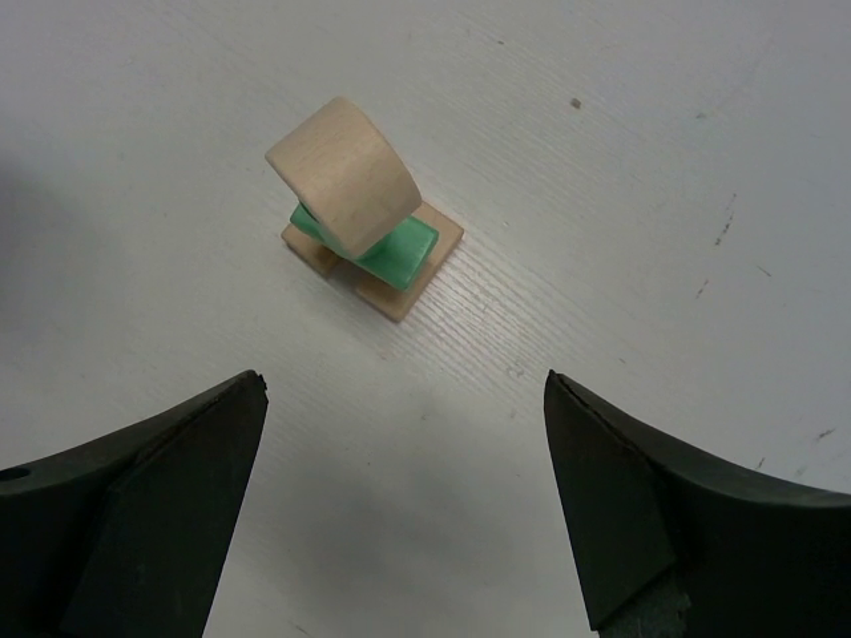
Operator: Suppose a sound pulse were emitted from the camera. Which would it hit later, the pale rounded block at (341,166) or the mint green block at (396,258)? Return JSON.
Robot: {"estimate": "the mint green block"}
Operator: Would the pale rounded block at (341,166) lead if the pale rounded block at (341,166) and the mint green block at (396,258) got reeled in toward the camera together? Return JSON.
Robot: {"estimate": "yes"}
